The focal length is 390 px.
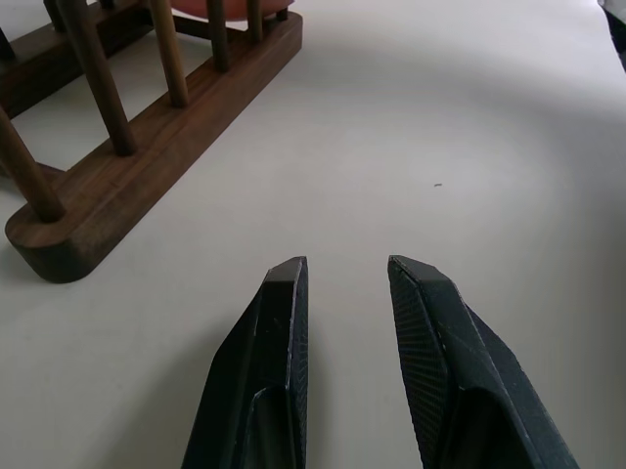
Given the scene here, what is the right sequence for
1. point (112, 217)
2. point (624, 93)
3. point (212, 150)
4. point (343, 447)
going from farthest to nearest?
1. point (624, 93)
2. point (212, 150)
3. point (112, 217)
4. point (343, 447)

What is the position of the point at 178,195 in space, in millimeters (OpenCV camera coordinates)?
(-58, -18, 168)

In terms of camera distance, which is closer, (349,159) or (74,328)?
(74,328)

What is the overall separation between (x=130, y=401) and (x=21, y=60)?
0.18 meters

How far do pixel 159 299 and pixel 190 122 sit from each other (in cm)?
8.3

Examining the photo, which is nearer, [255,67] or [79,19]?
[79,19]

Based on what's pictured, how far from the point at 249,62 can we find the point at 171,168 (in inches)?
3.26

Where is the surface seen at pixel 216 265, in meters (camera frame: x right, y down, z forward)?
(-0.036, 0.011, 0.145)

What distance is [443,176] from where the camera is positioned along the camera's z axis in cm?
18.6

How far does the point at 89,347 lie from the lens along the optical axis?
120 mm

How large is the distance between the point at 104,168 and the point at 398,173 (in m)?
0.13

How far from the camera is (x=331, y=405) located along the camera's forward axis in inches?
4.22

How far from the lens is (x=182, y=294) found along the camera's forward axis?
5.33 inches

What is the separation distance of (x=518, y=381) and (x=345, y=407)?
0.189 feet

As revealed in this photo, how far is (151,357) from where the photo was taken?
4.70 inches

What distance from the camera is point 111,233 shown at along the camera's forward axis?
141 mm

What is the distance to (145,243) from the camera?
15.0cm

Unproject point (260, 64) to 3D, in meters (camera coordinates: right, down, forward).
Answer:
(-0.029, -0.097, 0.217)

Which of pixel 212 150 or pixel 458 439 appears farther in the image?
pixel 212 150

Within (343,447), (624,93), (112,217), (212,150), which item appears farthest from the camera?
(624,93)

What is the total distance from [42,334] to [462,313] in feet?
0.41

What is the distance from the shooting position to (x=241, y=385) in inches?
2.43

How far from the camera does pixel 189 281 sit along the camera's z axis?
5.48 inches
